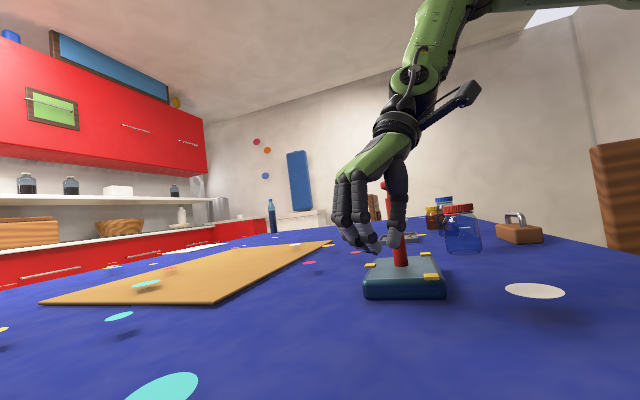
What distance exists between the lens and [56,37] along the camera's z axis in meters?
2.322

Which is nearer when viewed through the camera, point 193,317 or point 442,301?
point 442,301

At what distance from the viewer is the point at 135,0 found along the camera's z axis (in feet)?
6.963

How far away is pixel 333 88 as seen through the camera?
4.036 metres

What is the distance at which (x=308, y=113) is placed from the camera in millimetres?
4180

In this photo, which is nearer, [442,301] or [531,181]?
[442,301]

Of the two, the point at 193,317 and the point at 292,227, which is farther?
the point at 292,227

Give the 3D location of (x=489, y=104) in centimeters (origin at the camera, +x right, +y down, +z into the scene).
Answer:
(229.5, -129.3, 330.4)

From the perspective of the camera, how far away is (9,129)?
1.950 metres

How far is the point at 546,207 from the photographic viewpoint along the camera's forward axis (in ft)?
10.133

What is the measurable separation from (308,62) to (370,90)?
43.31 inches

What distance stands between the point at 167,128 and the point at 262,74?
58.83 inches

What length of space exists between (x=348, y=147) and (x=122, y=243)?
317.8 cm

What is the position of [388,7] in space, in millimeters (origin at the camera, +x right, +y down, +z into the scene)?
(715, -2011, 2548)

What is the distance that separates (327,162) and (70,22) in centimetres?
319.1

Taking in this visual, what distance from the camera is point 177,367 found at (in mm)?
218

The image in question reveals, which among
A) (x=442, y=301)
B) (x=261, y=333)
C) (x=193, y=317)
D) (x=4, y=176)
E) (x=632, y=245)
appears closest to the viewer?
(x=261, y=333)

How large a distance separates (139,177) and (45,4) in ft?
5.937

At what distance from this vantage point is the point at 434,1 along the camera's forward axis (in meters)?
0.391

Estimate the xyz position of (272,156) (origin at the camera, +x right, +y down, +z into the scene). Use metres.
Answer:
(-0.857, -0.785, 4.404)

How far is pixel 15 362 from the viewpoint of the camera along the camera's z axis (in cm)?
27.0

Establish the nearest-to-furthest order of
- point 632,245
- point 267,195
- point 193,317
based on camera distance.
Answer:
point 193,317 < point 632,245 < point 267,195

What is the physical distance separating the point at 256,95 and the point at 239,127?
0.892 meters
